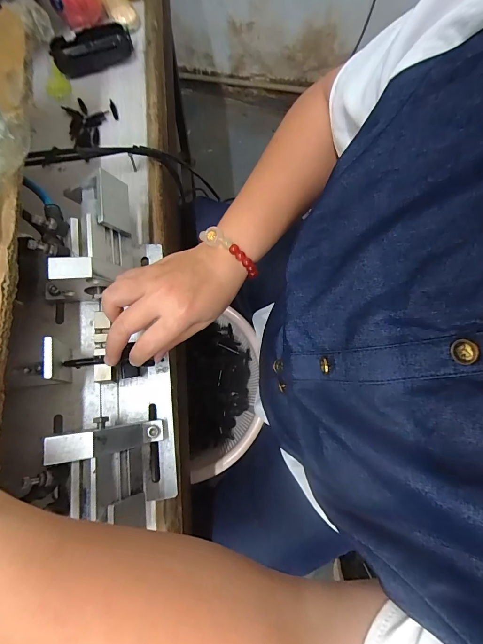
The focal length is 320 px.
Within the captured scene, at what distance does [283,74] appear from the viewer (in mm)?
1155

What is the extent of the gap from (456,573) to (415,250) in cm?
17.6

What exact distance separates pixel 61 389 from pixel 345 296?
28.7cm

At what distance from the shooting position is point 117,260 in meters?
0.318

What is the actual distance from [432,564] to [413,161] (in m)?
0.233

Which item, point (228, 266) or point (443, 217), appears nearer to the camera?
point (443, 217)

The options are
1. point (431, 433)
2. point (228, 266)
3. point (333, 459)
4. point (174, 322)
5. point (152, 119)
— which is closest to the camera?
point (431, 433)

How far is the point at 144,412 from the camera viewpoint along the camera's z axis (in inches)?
12.98

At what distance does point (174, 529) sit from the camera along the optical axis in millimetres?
326

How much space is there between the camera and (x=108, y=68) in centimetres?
45.3

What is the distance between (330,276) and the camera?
0.238 m

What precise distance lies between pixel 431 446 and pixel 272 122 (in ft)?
4.789

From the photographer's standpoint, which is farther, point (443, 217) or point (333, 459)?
point (333, 459)

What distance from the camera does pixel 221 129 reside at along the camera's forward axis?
4.376 ft

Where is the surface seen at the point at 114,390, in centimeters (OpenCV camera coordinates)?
(-13.3, 7.1, 32.9)

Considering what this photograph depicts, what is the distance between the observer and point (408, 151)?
7.69 inches

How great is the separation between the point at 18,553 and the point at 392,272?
0.835 feet

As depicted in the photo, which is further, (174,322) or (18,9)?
(18,9)

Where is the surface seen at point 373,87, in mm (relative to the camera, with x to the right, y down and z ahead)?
(95, -168, 226)

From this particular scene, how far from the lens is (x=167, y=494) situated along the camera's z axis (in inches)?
12.41

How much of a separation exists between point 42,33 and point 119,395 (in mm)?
388

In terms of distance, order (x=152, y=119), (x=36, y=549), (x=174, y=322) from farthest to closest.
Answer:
(x=152, y=119) > (x=174, y=322) > (x=36, y=549)

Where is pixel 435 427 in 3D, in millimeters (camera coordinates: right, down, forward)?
(112, 61, 183)
